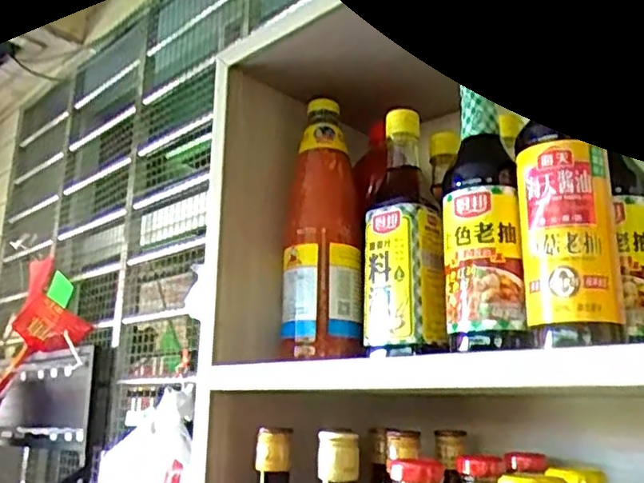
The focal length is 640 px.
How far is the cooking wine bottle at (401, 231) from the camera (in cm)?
58.7
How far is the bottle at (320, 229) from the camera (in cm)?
63.5
